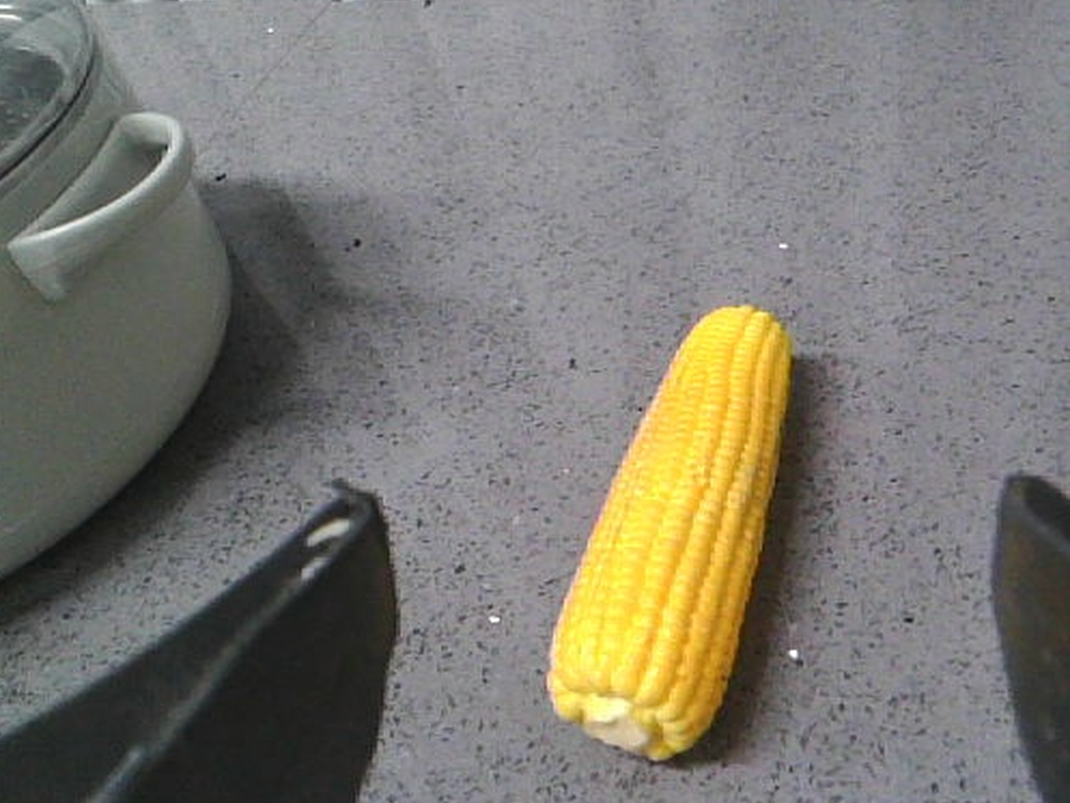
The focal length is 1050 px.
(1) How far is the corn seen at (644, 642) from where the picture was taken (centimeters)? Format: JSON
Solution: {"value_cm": 28.0}
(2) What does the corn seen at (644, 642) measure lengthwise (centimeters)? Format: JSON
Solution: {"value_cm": 15.3}
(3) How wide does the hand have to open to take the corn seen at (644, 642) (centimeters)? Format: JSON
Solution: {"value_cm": 4.8}
